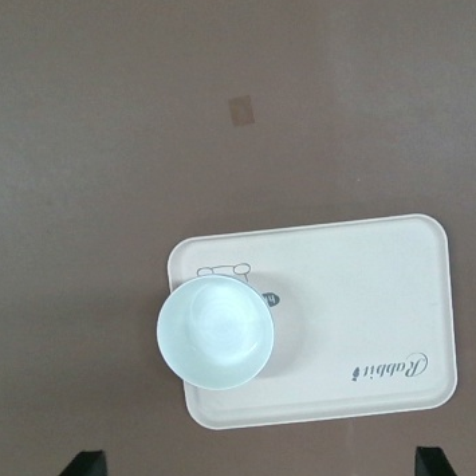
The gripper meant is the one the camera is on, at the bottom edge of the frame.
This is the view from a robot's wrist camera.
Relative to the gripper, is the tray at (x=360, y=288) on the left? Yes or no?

no

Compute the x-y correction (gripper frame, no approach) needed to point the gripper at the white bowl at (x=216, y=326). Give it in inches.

left: 3.1; down: 1.7

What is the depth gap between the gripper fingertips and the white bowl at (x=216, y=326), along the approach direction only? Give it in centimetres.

40.1

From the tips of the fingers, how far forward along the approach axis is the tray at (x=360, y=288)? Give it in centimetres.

41.2

